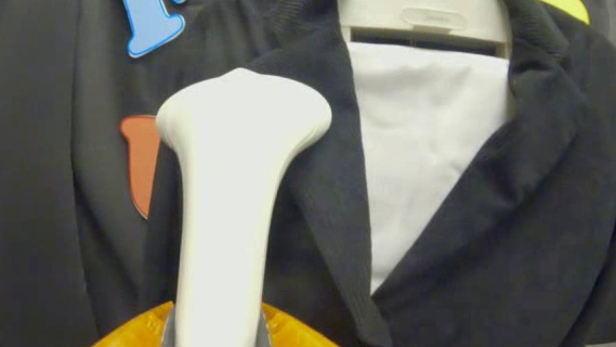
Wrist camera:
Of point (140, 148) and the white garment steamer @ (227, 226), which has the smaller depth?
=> white garment steamer @ (227, 226)
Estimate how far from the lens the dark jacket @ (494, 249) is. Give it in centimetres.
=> 20.7
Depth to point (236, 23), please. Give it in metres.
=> 0.242
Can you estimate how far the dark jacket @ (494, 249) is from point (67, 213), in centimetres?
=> 82.6
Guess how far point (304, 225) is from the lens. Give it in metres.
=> 0.217
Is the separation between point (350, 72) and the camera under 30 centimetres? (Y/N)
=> Y.
